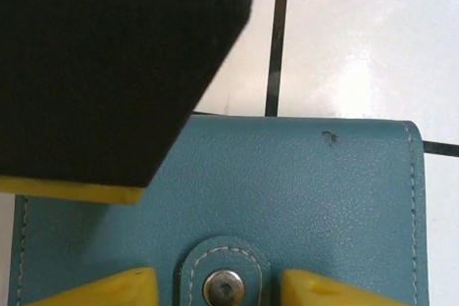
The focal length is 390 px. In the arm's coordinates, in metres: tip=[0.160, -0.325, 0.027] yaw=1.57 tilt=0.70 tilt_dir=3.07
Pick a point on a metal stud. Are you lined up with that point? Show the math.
Metal stud: at (224, 289)
Spot straight below the gripper: (218, 287)
Error right in the image: about 0.001 m
Error up in the image: about -0.001 m
Image right, in the arm's axes = (cos(yaw), sin(yaw)) = (cos(1.57), sin(1.57)) = (0.001, 1.000)
Image up, in the arm's axes = (-sin(yaw), cos(yaw)) = (-1.000, 0.001)
Move = error right * image right + error up * image up = 0.001 * (0.001, 1.000) + (-0.001) * (-1.000, 0.001) = (0.001, 0.001) m
Target = tip + move = (0.160, -0.325) + (0.001, 0.001) = (0.161, -0.324) m
Length of the move = sqrt(0.001^2 + 0.001^2) = 0.001 m
Lined up (within 0.02 m)? 0.001 < 0.02, so yes
